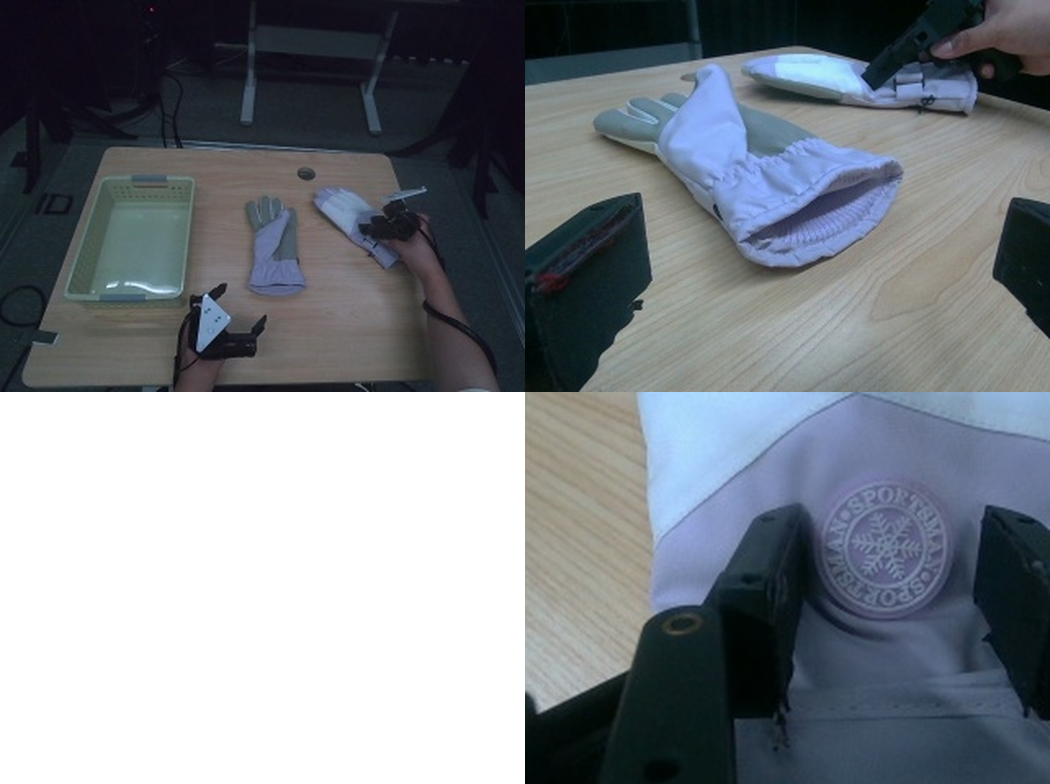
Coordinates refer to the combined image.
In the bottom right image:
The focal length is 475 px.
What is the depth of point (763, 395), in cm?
11.7
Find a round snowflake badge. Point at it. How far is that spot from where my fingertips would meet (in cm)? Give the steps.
Where the fingertips would meet: at (881, 552), depth ≈ 11.2 cm
Round snowflake badge: at (885, 547), depth ≈ 9.8 cm
Forward = object depth − fingertip depth = 9.8 − 11.2 = -1.4 cm
Right of the fingertips ≈ 0.0 cm
Down from the fingertips ≈ -0.2 cm
Total distance = √(forward² + right² + down²) = √((-1.4)² + 0.0² + (-0.2)²) = 1.4 cm
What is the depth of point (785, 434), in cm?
11.1
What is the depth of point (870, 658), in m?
0.096
